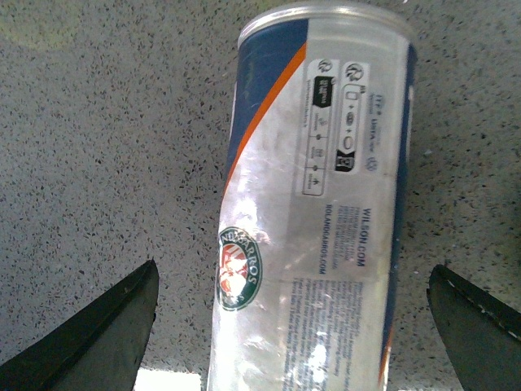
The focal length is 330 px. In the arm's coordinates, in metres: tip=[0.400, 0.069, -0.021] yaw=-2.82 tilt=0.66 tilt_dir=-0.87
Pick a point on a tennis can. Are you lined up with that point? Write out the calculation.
Tennis can: pixel (326, 204)
Where the gripper would land if lowered straight down: (286, 272)
Gap right in the picture ≈ 0.012 m
Gap up in the picture ≈ 0.020 m
Picture right, in the arm's axes = (cos(yaw), sin(yaw)) = (cos(-2.82), sin(-2.82)) = (-0.949, -0.316)
Picture up, in the arm's axes = (-sin(yaw), cos(yaw)) = (0.316, -0.949)
Move = gap right × picture right + gap up × picture up = 0.012 × (-0.949, -0.316) + 0.020 × (0.316, -0.949) = (-0.005, -0.023) m
Goal = tip + move = (0.400, 0.069) + (-0.005, -0.023) = (0.395, 0.046) m
Length of the move = √((-0.005)² + (-0.023)²) = 0.024 m
Lined up (within 0.02 m)? 0.024 ≥ 0.02, so no
